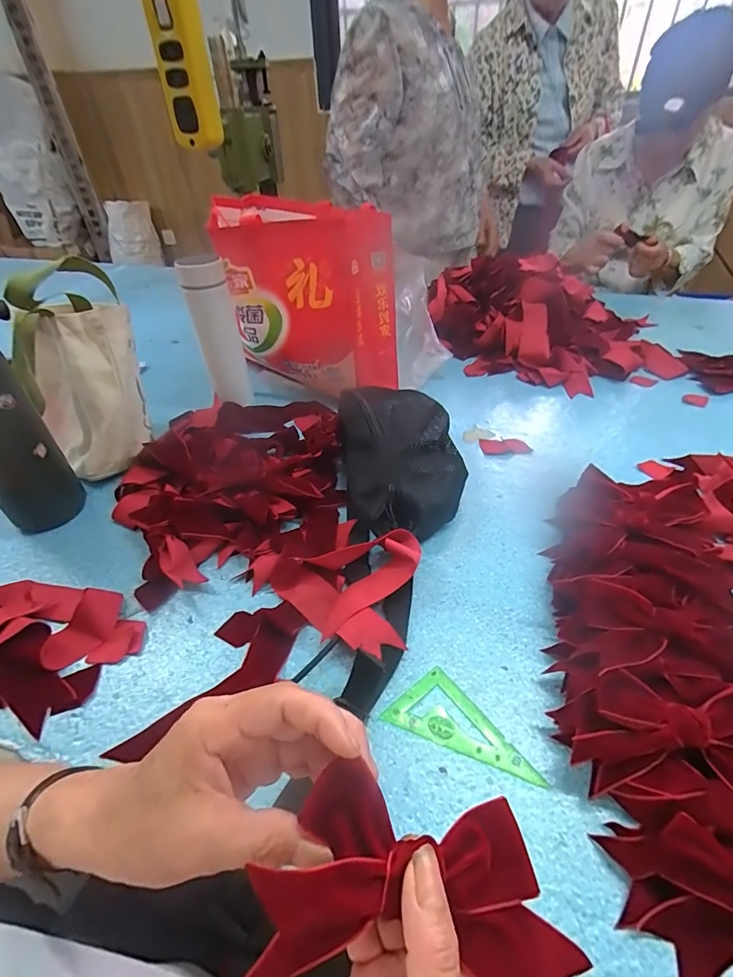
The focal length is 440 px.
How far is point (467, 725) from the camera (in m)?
0.35
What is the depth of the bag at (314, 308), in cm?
66.7
